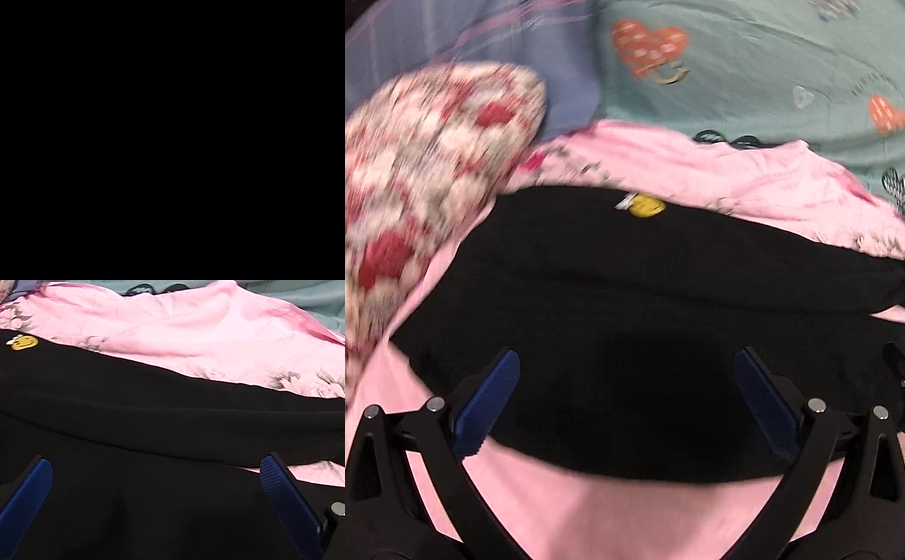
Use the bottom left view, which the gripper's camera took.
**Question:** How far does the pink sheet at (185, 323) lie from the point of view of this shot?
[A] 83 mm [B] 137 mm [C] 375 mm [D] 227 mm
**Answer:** [C] 375 mm

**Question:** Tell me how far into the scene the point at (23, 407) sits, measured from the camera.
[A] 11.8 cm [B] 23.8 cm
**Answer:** [B] 23.8 cm

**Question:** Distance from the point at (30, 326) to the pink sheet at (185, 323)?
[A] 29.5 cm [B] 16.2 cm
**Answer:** [A] 29.5 cm

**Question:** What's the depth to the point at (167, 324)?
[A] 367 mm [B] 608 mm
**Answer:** [A] 367 mm

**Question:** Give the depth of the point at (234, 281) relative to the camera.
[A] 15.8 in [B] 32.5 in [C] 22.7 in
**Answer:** [A] 15.8 in

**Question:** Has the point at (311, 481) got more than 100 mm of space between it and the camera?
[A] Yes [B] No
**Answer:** [A] Yes

